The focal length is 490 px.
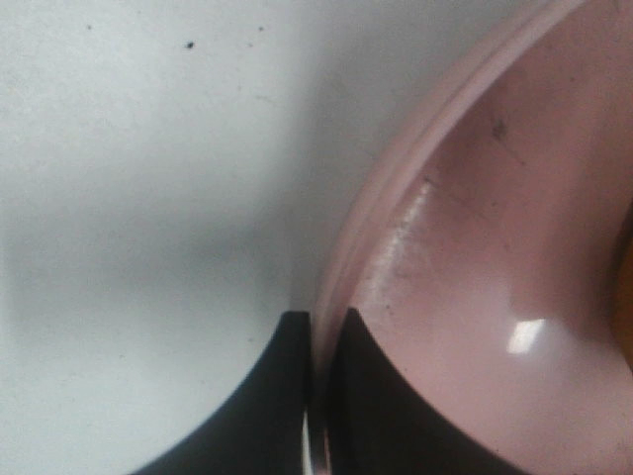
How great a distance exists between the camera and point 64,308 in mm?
117

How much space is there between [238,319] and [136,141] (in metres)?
0.052

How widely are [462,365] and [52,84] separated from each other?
119 millimetres

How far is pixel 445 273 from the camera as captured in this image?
0.122m

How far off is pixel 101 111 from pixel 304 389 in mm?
69

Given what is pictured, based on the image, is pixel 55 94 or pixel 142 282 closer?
pixel 55 94

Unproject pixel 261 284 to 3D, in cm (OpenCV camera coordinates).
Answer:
(-1.4, 1.7, 12.7)

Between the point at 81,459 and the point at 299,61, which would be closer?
the point at 299,61

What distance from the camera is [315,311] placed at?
12.9 cm

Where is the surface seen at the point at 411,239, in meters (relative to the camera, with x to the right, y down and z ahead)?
(0.022, 0.005, 0.116)

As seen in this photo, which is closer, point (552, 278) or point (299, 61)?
point (299, 61)

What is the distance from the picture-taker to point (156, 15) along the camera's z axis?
0.097 metres

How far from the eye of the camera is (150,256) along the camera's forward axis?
0.383 feet

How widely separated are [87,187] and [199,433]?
63 mm

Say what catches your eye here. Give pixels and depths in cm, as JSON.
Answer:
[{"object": "pink plate", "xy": [475, 248], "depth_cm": 12.1}, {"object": "burger", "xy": [628, 278], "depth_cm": 13.0}]

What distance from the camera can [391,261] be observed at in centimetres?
11.7

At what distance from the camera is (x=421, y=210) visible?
0.114 m

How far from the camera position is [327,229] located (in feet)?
0.407
